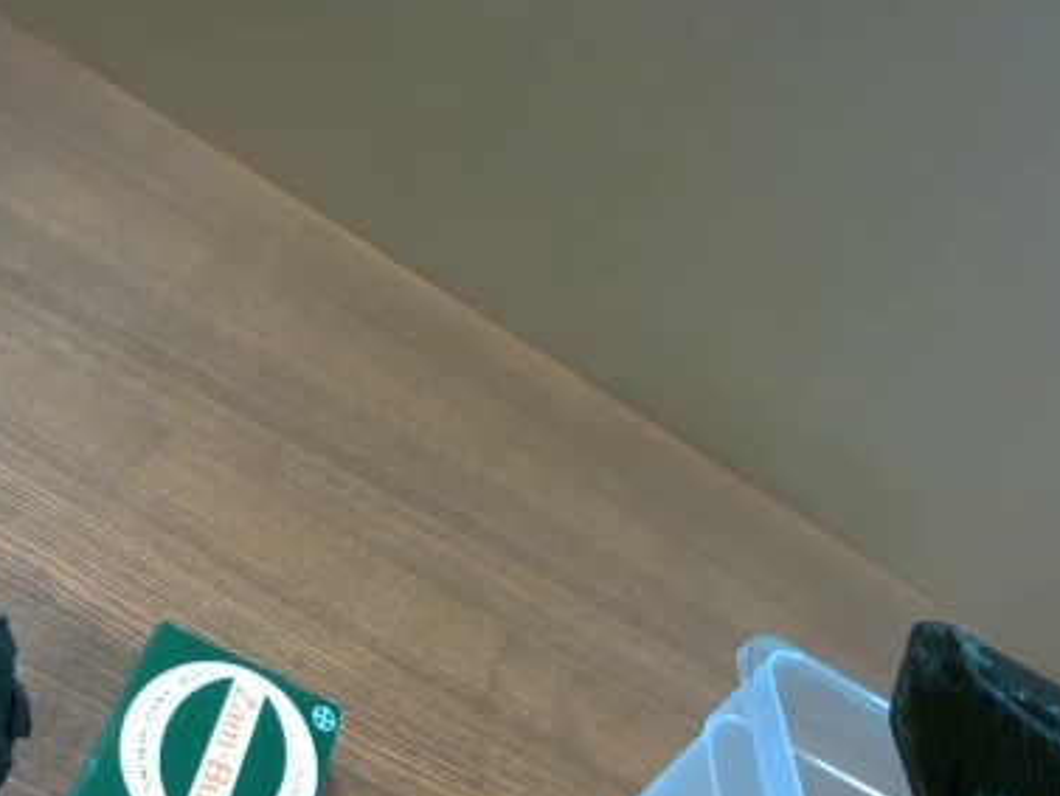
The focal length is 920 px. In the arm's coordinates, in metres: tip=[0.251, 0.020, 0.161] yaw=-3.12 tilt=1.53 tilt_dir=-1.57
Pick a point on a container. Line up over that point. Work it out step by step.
Container: pixel (783, 780)
Spot straight below the gripper: below the image
Offset right in the image: about 0.148 m
Offset up in the image: about 0.090 m
Image right, in the arm's axes = (cos(yaw), sin(yaw)) = (cos(-3.12), sin(-3.12)) = (-1.000, -0.022)
Image up, in the arm's axes = (-sin(yaw), cos(yaw)) = (0.022, -1.000)
Move = offset right * image right + offset up * image up = 0.148 * (-1.000, -0.022) + 0.090 * (0.022, -1.000) = (-0.146, -0.093) m
New position = tip + move = (0.251, 0.020) + (-0.146, -0.093) = (0.105, -0.073) m
Distance to move = sqrt((-0.146)^2 + (-0.093)^2) = 0.173 m
Lined up already (within 0.02 m)? 0.173 >= 0.02, so no
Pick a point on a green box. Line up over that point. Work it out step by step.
Green box: pixel (215, 752)
Spot straight below the gripper: below the image
Offset right in the image: about 0.015 m
Offset up in the image: about 0.091 m
Image right, in the arm's axes = (cos(yaw), sin(yaw)) = (cos(-3.12), sin(-3.12)) = (-1.000, -0.022)
Image up, in the arm's axes = (-sin(yaw), cos(yaw)) = (0.022, -1.000)
Move = offset right * image right + offset up * image up = 0.015 * (-1.000, -0.022) + 0.091 * (0.022, -1.000) = (-0.013, -0.091) m
New position = tip + move = (0.251, 0.020) + (-0.013, -0.091) = (0.238, -0.071) m
Distance to move = sqrt((-0.013)^2 + (-0.091)^2) = 0.092 m
Lined up already (within 0.02 m)? 0.092 >= 0.02, so no
